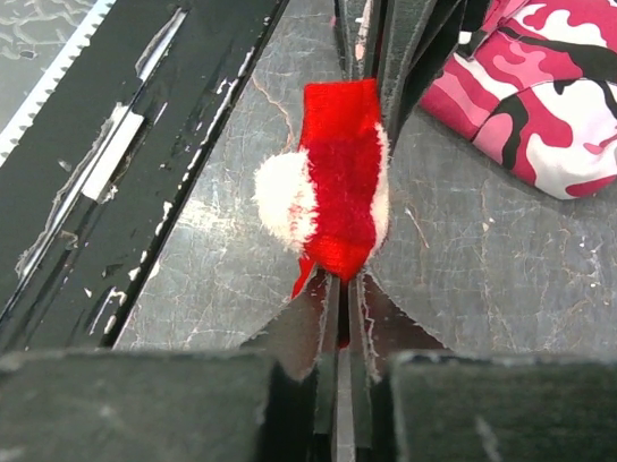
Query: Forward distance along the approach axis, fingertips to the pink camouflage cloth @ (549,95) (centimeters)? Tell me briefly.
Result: Around 22.4 cm to go.
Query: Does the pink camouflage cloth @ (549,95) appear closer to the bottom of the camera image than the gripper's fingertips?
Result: No.
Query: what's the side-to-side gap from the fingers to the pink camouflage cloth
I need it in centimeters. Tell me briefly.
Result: 15.4 cm right or so.
